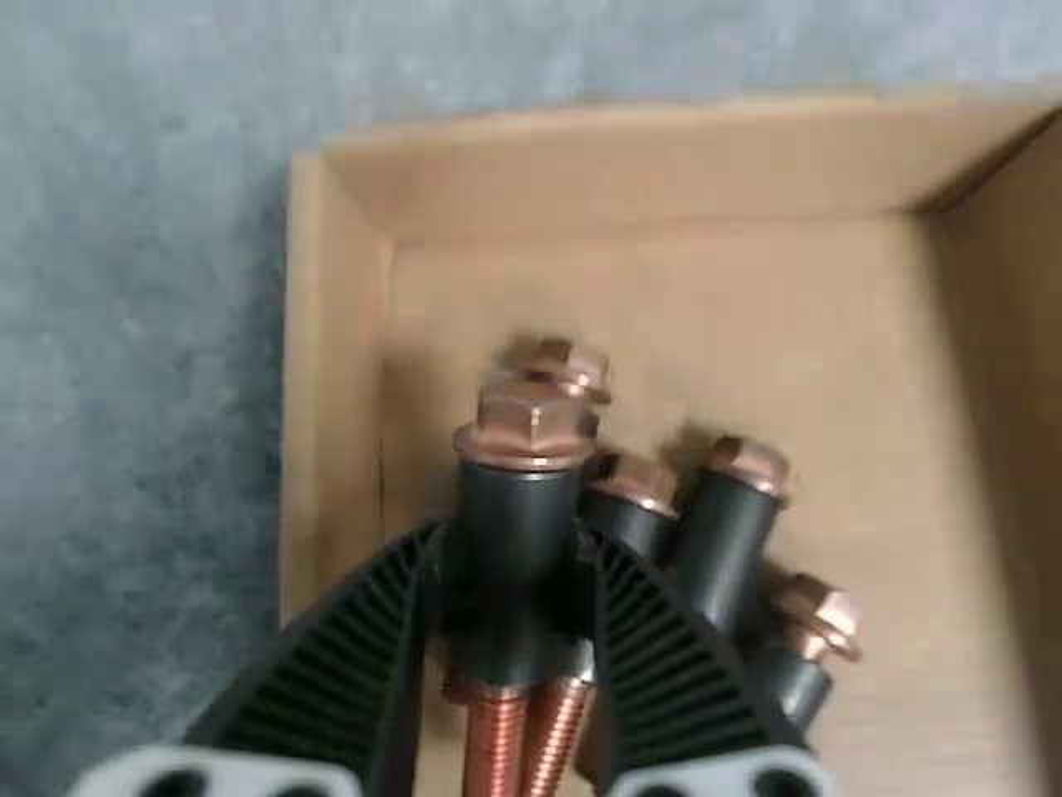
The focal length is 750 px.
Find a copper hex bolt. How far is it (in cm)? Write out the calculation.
Pixel: (569, 364)
Edge pixels: (532, 352), (609, 383)
Span in the image = √((609 - 532)² + (383 - 352)²) = 83 px
Real span ≈ 1.8 cm
Depth = focal length · real span / span in the image = 750 · 1.8 / 83 = 16.3 cm
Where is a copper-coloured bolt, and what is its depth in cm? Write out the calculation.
Pixel: (820, 615)
Edge pixels: (818, 580), (818, 660)
Span in the image = 660 - 580 = 80 px
Real span ≈ 1.5 cm
Depth = focal length · real span / span in the image = 750 · 1.5 / 80 = 14.1 cm
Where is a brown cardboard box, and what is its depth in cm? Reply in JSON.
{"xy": [823, 278], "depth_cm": 18.4}
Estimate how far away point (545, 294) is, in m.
0.182
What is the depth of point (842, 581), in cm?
16.3
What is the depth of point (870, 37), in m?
0.208
